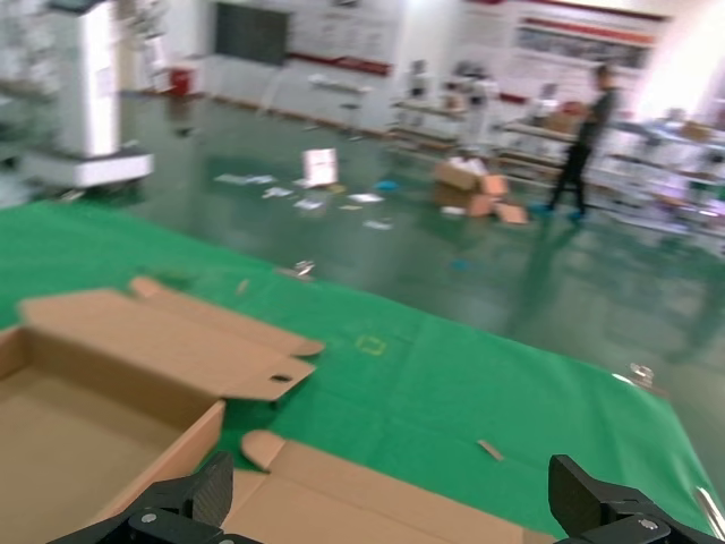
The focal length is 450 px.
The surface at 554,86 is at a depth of 472.4 centimeters.
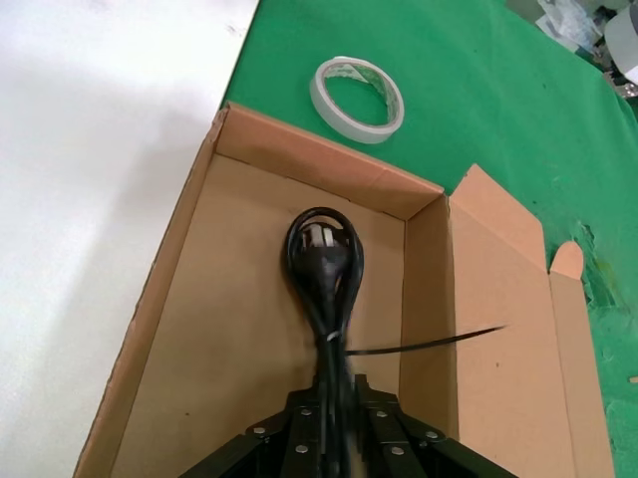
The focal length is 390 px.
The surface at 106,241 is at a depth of 23.5 centimeters.
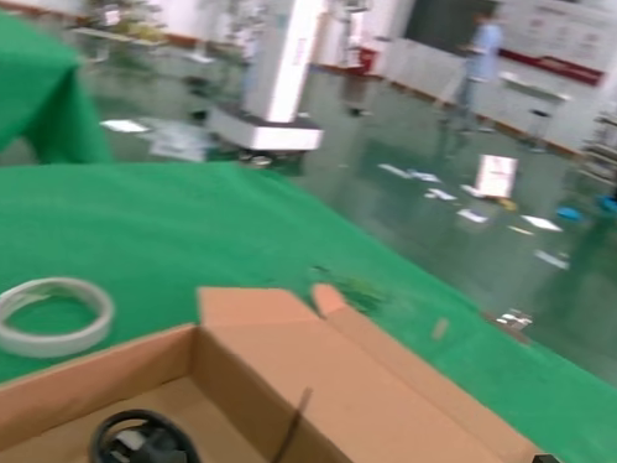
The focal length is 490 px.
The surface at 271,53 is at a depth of 295.0 centimeters.
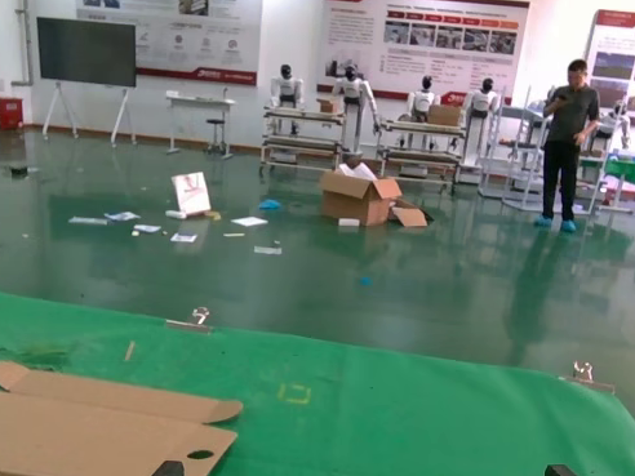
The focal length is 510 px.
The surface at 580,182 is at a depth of 476.2 centimeters.
